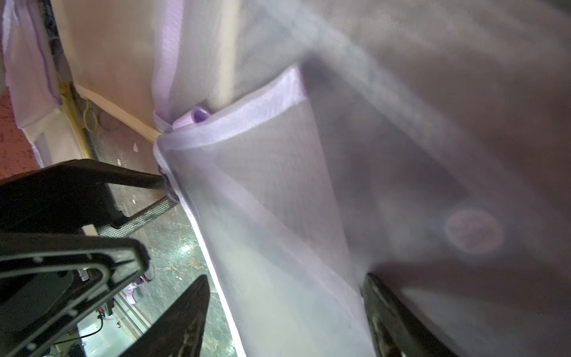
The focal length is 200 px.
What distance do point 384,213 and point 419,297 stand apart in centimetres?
3.7

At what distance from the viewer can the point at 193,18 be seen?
0.11 meters

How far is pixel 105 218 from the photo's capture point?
0.15 m

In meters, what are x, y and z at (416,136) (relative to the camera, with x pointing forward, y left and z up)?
(0.074, -0.050, 0.013)

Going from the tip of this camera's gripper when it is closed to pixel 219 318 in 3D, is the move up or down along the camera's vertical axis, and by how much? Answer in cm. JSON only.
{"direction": "down", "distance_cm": 6.9}

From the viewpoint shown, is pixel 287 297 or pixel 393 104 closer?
pixel 393 104

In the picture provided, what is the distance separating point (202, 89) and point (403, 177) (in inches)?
4.42

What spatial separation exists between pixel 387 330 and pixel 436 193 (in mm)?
51

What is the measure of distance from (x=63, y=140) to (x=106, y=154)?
0.355 feet

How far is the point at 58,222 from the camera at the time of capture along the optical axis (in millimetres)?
140

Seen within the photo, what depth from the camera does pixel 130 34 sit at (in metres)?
0.15

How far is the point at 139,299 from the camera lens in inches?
11.26

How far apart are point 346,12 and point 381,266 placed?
100 mm

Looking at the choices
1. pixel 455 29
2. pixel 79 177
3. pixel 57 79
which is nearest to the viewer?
pixel 455 29

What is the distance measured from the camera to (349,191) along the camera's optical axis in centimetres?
9.2

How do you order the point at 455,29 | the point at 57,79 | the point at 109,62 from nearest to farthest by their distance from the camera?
the point at 455,29, the point at 109,62, the point at 57,79

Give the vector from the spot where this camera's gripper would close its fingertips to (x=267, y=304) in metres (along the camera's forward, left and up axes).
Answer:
(0.043, 0.011, -0.032)

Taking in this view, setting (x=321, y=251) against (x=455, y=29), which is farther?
(x=321, y=251)

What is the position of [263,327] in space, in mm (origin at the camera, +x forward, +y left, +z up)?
(147, 14, -104)

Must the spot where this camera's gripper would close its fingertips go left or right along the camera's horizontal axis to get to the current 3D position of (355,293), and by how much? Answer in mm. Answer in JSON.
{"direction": "right", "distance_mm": 36}

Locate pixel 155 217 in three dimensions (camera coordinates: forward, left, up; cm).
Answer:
(16.2, 10.3, -3.2)

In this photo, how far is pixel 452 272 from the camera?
0.08 meters

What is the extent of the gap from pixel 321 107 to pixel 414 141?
0.04 m

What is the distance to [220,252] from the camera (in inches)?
5.94

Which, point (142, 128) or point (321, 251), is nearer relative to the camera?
point (321, 251)

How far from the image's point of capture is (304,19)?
8.2 centimetres

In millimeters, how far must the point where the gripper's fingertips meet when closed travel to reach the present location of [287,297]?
38
